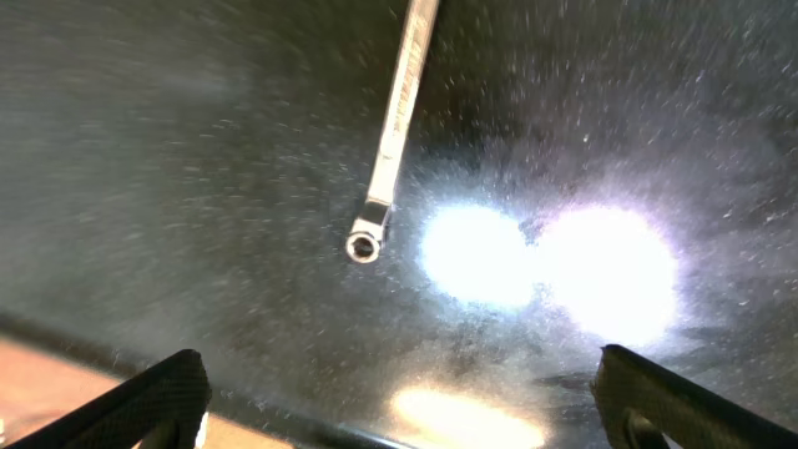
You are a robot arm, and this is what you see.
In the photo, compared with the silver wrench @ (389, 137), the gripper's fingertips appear lower.
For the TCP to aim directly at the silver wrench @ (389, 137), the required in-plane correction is 1.0 cm left and 2.1 cm up.
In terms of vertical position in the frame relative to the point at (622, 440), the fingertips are further up.
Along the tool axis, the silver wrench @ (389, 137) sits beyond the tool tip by 14.1 cm.
